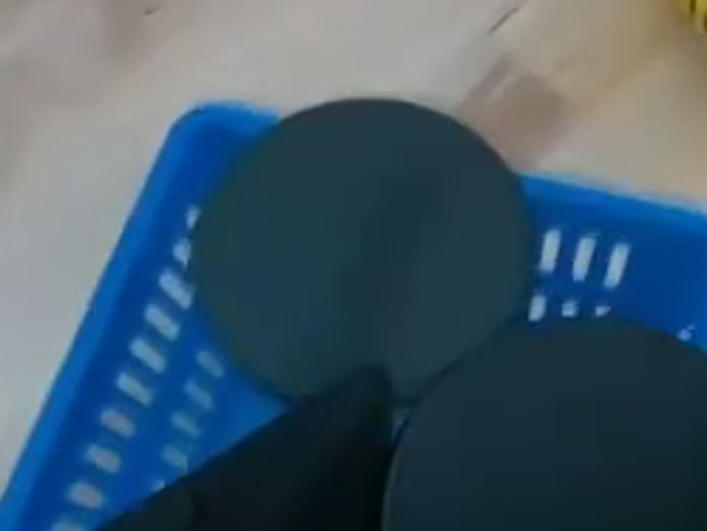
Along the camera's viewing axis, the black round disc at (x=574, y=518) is 88 millimetres out.
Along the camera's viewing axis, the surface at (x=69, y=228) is 252 millimetres out.
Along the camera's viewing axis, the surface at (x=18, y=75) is 274 millimetres out.
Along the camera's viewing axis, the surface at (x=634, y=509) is 88 millimetres out.
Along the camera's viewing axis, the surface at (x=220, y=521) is 70 millimetres out.
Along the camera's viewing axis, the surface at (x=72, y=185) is 257 millimetres out.
